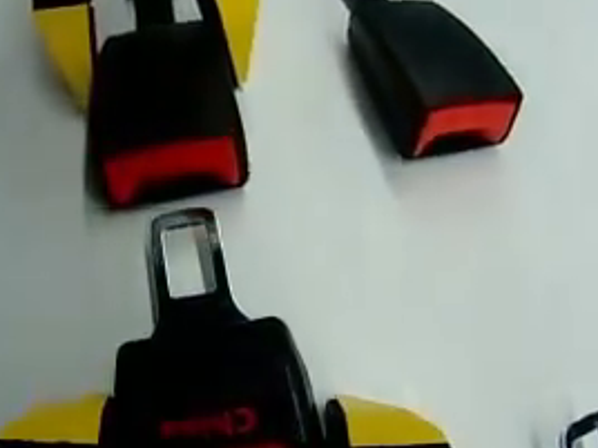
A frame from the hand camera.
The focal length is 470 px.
[request] Please tell me the depth of pixel 333,145 as seen from the camera. Answer in a sentence.
[reply] Pixel 333,145 sits about 17.7cm away.
[request] Please compare pixel 516,246 and pixel 27,264 and say which is nearer to the camera. Answer in a sentence.
[reply] The closer one is pixel 27,264.
[request] how about pixel 92,157, is it farther than 10cm from the camera
(Y/N)
[reply] Y.
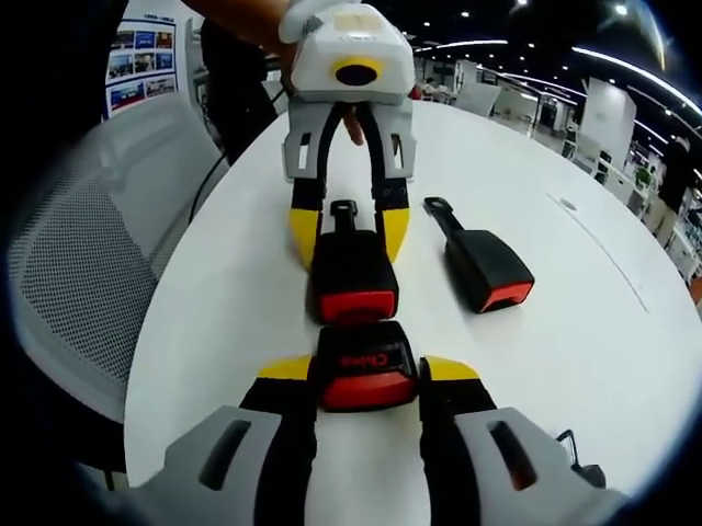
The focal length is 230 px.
[request] Please tell me the depth of pixel 248,367 as seen from the camera. Answer in a sentence.
[reply] Pixel 248,367 sits about 12.7cm away.
[request] Please compare pixel 431,98 and pixel 394,220 and say which is nearer to the camera. Answer in a sentence.
[reply] The closer one is pixel 394,220.
[request] how about pixel 299,166, is it farther than 7cm from the camera
(Y/N)
[reply] Y.
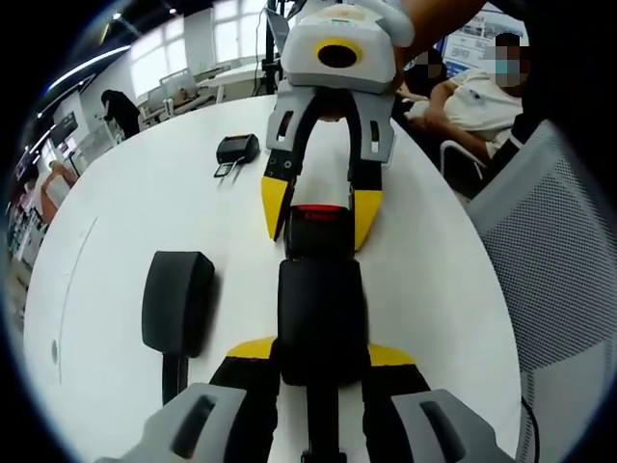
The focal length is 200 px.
[request] Please tell me the depth of pixel 456,203 as seen from the camera. Answer in a sentence.
[reply] Pixel 456,203 sits about 21.2cm away.
[request] how about pixel 405,214, is it farther than 8.5cm from the camera
(Y/N)
[reply] Y.
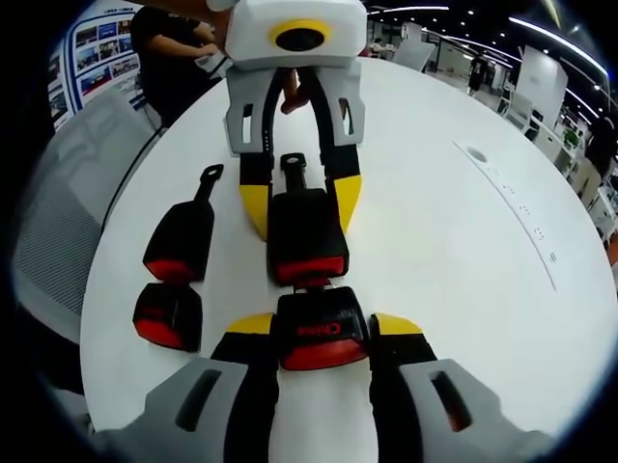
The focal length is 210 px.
[request] Please tell me the depth of pixel 471,227 as seen from the camera. Answer in a sentence.
[reply] Pixel 471,227 sits about 16.7cm away.
[request] how about pixel 259,227, is it farther than 6.4cm from the camera
(Y/N)
[reply] Y.
